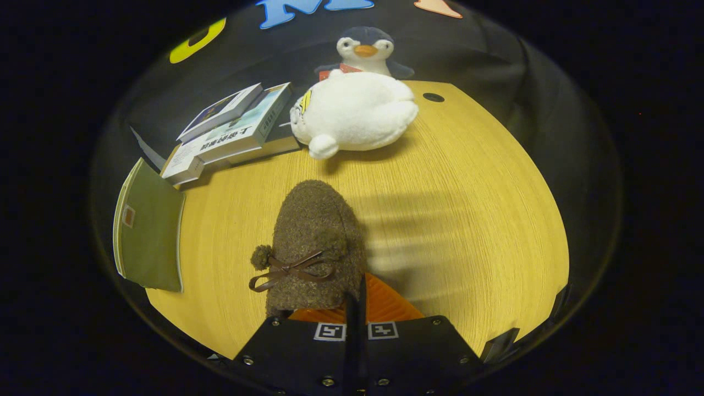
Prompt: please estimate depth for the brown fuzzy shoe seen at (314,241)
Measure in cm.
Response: Close to 11.8 cm.

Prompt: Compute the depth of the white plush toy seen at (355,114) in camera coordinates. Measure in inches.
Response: 7.5 in, roughly.

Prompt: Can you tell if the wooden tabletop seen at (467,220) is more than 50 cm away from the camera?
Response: no

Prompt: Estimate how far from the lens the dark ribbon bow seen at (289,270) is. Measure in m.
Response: The depth is 0.105 m.

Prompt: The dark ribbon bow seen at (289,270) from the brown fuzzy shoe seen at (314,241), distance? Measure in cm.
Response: They're about 2.9 cm apart.

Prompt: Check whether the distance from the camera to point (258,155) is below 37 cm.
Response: yes

